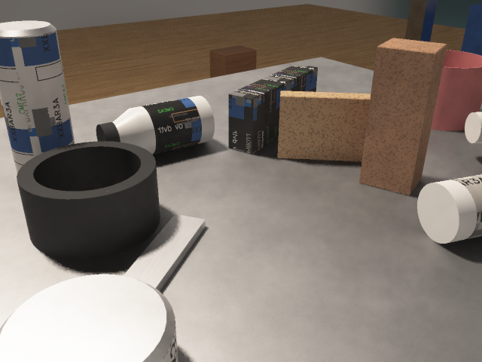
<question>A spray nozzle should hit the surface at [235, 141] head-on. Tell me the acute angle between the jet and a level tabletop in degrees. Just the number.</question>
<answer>0</answer>
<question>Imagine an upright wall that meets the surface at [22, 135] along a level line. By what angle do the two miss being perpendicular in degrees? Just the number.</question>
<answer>90</answer>
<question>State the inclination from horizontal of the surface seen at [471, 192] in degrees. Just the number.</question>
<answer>28</answer>
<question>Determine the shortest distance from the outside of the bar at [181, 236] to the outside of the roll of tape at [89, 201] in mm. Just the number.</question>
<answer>8</answer>
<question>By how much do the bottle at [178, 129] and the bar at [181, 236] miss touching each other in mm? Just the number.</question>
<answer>111</answer>
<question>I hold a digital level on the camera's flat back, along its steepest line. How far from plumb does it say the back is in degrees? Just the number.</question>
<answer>27</answer>
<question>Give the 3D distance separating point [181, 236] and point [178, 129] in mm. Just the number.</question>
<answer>157</answer>
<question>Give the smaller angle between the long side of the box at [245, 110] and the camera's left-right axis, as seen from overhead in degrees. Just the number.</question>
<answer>57</answer>
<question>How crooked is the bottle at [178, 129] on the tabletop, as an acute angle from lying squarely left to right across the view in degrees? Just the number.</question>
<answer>33</answer>
